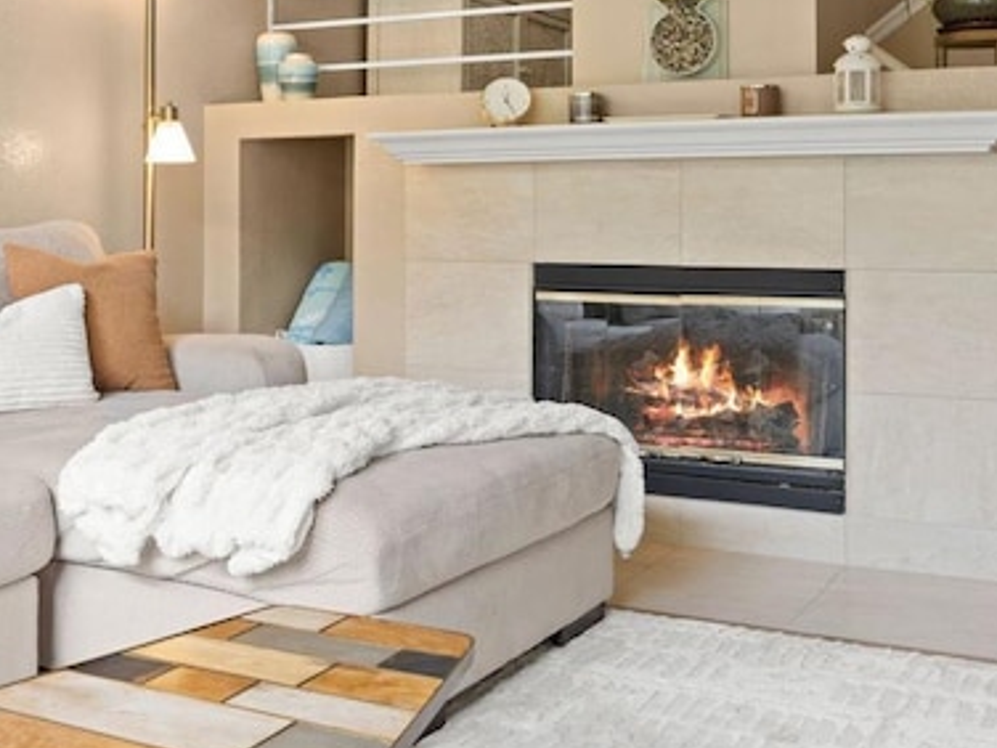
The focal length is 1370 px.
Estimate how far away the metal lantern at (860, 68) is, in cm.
370.1
